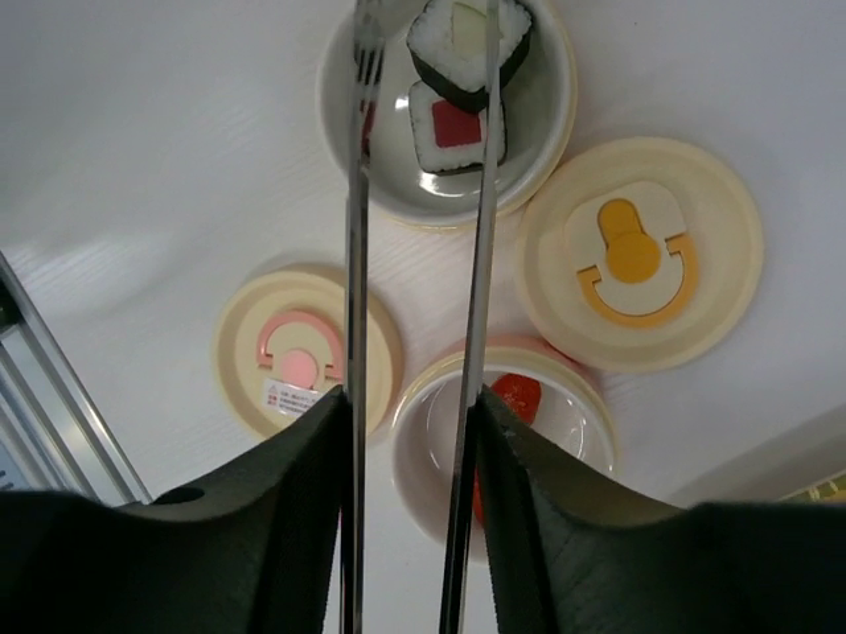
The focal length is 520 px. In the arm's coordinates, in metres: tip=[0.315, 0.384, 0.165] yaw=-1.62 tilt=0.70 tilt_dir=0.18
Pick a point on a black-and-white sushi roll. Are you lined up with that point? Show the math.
Black-and-white sushi roll: at (448, 131)
Spot straight below the gripper: (462, 307)
Offset right in the picture ≈ -0.003 m
Offset up in the picture ≈ 0.088 m
Picture right, in the arm's axes = (cos(yaw), sin(yaw)) = (cos(-1.62), sin(-1.62)) = (-0.049, -0.999)
Picture up, in the arm's axes = (-sin(yaw), cos(yaw)) = (0.999, -0.049)
Move = offset right × picture right + offset up × picture up = -0.003 × (-0.049, -0.999) + 0.088 × (0.999, -0.049) = (0.088, -0.001) m
Target = tip + move = (0.315, 0.384) + (0.088, -0.001) = (0.403, 0.383) m
Distance to move = √(0.088² + (-0.001)²) = 0.088 m
Lined up (within 0.02 m)? 0.088 ≥ 0.02, so no
